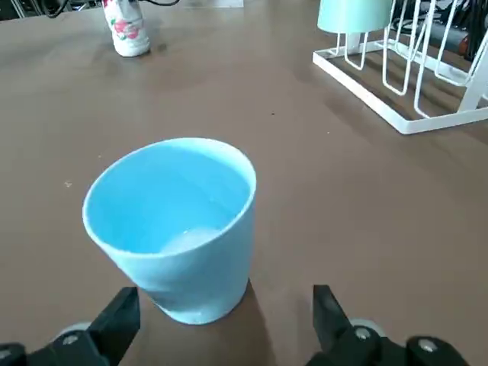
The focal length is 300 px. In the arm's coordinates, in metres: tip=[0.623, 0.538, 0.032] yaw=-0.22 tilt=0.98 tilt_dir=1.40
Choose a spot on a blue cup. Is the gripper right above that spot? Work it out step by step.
Blue cup: at (168, 211)
Where the gripper would land: (229, 291)
Gap right in the image ≈ -0.035 m
Gap up in the image ≈ 0.041 m
Image right, in the arm's axes = (cos(yaw), sin(yaw)) = (cos(-0.22), sin(-0.22)) = (0.976, -0.218)
Image up, in the arm's axes = (-sin(yaw), cos(yaw)) = (0.218, 0.976)
Move = gap right × image right + gap up × image up = -0.035 × (0.976, -0.218) + 0.041 × (0.218, 0.976) = (-0.025, 0.048) m
Target = tip + move = (0.623, 0.538) + (-0.025, 0.048) = (0.598, 0.586) m
Length of the move = √((-0.025)² + 0.048²) = 0.054 m
Lined up (within 0.02 m)? 0.054 ≥ 0.02, so no
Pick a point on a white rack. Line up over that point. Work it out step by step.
White rack: at (473, 80)
Where the gripper would land: (229, 291)
Gap right in the image ≈ 0.222 m
Gap up in the image ≈ 0.183 m
Image right, in the arm's axes = (cos(yaw), sin(yaw)) = (cos(-0.22), sin(-0.22)) = (0.976, -0.218)
Image up, in the arm's axes = (-sin(yaw), cos(yaw)) = (0.218, 0.976)
Move = gap right × image right + gap up × image up = 0.222 × (0.976, -0.218) + 0.183 × (0.218, 0.976) = (0.257, 0.130) m
Target = tip + move = (0.623, 0.538) + (0.257, 0.130) = (0.880, 0.668) m
Length of the move = √(0.257² + 0.130²) = 0.288 m
Lined up before moving (within 0.02 m)? 0.288 ≥ 0.02, so no
